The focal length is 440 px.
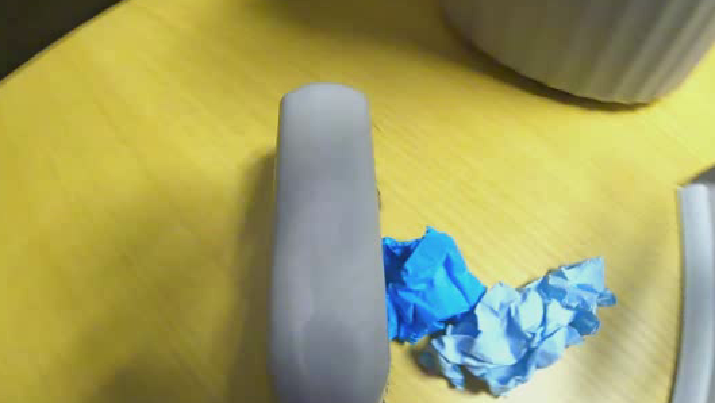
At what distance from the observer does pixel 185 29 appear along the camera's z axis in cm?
26.6

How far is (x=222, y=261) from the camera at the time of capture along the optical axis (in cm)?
18.8

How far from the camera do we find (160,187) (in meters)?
0.207

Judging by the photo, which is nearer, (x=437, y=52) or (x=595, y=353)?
(x=595, y=353)

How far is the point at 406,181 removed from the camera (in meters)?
0.209

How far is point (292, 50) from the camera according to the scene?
0.255 m

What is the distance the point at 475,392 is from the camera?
15.6 centimetres

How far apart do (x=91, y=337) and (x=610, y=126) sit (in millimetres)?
315

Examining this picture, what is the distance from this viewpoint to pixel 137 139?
0.223 meters

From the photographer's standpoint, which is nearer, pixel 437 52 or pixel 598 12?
pixel 598 12

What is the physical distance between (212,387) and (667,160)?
28.8cm

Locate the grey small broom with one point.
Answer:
(326,267)

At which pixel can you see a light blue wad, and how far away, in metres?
(523, 336), 0.153 metres

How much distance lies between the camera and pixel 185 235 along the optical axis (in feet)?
0.636

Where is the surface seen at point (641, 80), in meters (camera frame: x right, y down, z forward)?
(0.174, -0.085, 0.213)

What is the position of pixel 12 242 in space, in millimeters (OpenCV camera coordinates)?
(-196, 24, 188)

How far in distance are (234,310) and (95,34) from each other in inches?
10.51

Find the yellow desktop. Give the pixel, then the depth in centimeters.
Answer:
[75, 267], 18.3 centimeters

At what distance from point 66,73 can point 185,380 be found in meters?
0.253

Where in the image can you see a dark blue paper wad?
(429, 280)
